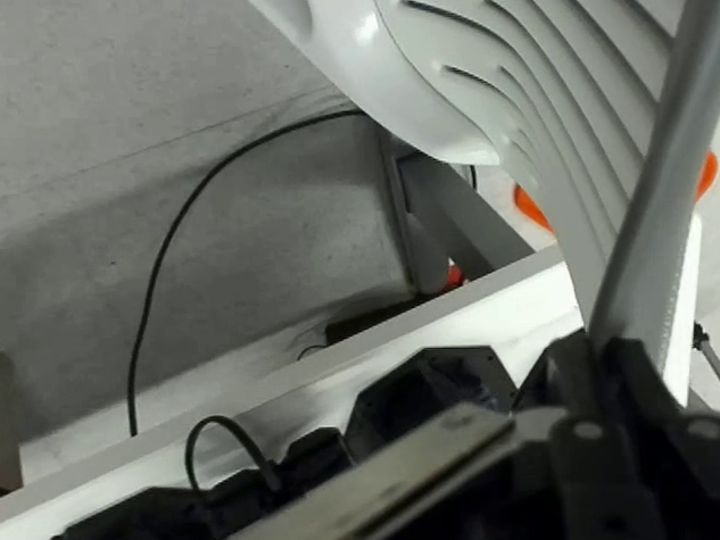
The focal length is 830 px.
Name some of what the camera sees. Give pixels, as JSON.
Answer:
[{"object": "chair", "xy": [553, 50]}]

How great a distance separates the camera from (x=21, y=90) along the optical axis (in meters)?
1.059

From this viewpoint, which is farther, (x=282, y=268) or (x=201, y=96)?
(x=282, y=268)

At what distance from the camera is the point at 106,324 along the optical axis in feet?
4.194

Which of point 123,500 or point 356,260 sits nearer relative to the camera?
point 123,500

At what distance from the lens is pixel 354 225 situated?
1.344m

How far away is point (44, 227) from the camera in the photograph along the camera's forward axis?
116.4 cm

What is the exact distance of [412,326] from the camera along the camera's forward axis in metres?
0.645

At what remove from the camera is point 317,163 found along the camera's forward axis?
4.125 feet

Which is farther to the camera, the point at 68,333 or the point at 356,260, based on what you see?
the point at 356,260

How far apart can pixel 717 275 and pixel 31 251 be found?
1.372m

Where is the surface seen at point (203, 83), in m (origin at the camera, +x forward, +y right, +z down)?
(1.132, -0.200, -0.242)

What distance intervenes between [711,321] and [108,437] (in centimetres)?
133.0

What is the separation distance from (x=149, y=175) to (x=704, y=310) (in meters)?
1.284

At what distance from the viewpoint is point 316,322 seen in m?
1.427

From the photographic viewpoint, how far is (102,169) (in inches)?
45.23

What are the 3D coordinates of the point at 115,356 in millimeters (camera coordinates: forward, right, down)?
(1316, -366, 133)

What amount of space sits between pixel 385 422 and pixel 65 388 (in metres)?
0.850
